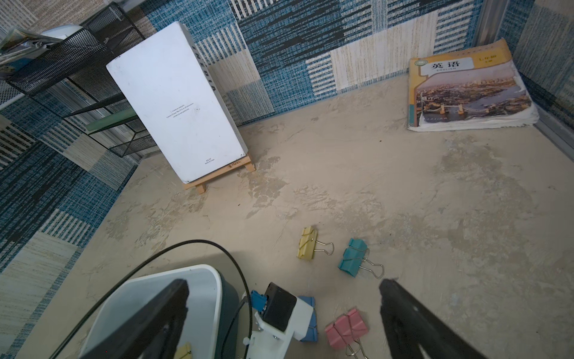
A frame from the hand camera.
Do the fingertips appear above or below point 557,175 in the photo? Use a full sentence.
The fingertips appear below point 557,175 in the photo.
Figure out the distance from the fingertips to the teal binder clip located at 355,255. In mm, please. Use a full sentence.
The gap between the jaw tips and the teal binder clip located at 355,255 is about 256mm.
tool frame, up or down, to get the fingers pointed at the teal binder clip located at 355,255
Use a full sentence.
To aim directly at the teal binder clip located at 355,255, the end effector must shift, in its own frame, down.
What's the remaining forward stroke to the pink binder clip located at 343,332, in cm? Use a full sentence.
Only counting the approach direction, the pink binder clip located at 343,332 is forward of the fingertip plane by 9.6cm.
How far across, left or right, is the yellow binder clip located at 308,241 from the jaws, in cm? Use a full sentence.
Laterally, the yellow binder clip located at 308,241 lies away from the gripper tips by 4.1cm to the right.
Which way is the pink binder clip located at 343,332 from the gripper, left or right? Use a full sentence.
The lateral correction needed for the pink binder clip located at 343,332 is to the right.
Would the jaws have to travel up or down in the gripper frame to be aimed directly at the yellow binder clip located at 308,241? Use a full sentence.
In the gripper's own frame, the vertical direction toward the yellow binder clip located at 308,241 is down.
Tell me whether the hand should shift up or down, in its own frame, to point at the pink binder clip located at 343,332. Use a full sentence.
In gripper coordinates, the vertical direction toward the pink binder clip located at 343,332 is down.
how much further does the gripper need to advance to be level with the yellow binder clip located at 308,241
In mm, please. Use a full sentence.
The remaining forward travel before the fingers are even with the yellow binder clip located at 308,241 is 209mm.
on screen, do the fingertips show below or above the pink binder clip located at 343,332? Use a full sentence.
In the picture, the fingertips are above the pink binder clip located at 343,332.
